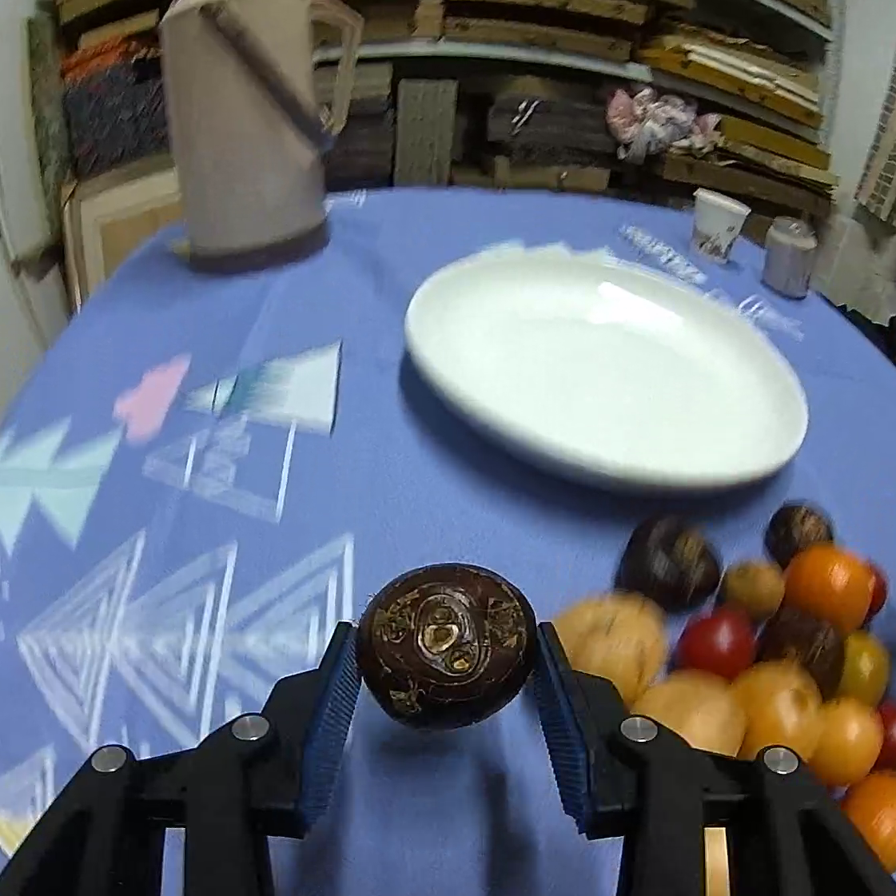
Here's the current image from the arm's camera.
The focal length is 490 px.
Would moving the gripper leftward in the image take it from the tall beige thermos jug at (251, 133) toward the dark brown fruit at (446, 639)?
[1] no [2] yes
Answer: [1]
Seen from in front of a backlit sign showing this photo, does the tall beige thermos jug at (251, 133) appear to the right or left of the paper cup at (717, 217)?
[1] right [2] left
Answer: [2]
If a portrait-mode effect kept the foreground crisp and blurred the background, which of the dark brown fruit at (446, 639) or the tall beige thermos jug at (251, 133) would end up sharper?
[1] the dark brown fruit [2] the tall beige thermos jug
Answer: [1]
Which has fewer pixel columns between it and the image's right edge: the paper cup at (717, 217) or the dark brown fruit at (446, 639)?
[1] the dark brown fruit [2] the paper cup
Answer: [2]
